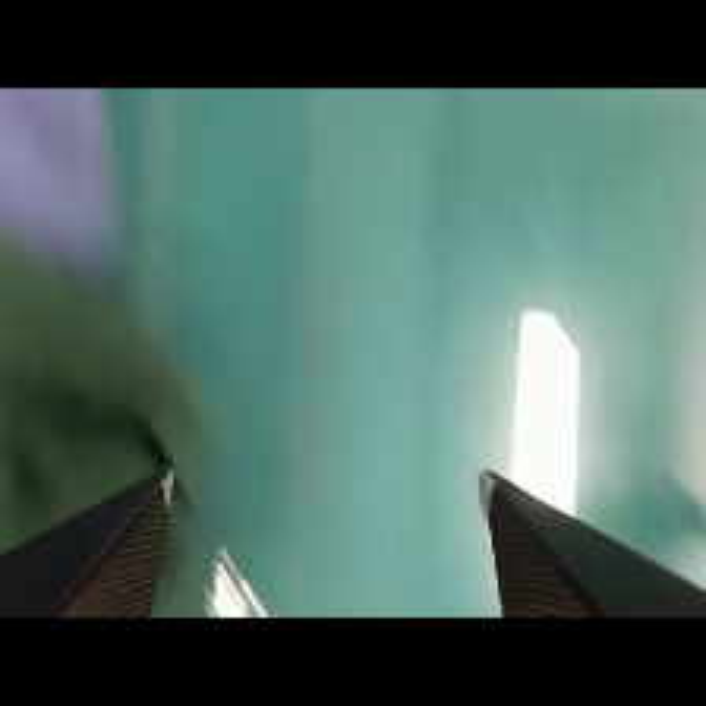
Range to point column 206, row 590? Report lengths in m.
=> It's roughly 0.349 m from the lens.
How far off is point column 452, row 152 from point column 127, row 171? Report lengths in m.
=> Estimated: 0.166 m.
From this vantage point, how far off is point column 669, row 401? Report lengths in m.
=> Maybe 0.468 m.
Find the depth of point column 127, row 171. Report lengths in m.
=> Maybe 0.325 m.
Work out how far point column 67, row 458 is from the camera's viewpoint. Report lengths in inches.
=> The camera is 12.6 in from point column 67, row 458.
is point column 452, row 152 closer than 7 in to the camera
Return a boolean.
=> false
